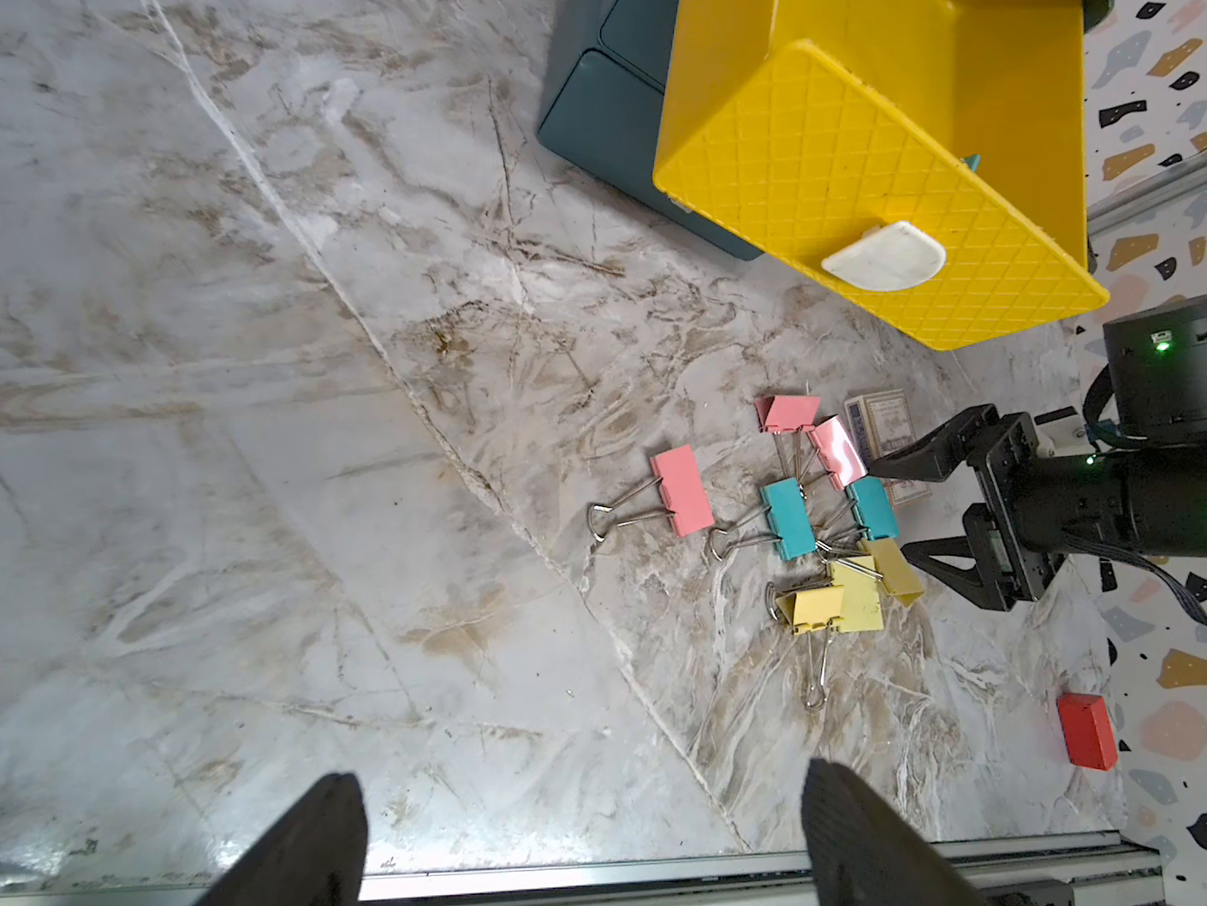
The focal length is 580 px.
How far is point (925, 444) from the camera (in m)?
0.402
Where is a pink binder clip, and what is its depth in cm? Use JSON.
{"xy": [678, 479], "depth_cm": 36.0}
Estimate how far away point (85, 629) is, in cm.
22.3
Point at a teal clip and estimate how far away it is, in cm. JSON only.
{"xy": [787, 508], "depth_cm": 40.3}
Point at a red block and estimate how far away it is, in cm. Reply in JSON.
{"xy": [1084, 715], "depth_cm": 54.7}
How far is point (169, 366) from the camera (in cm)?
25.0
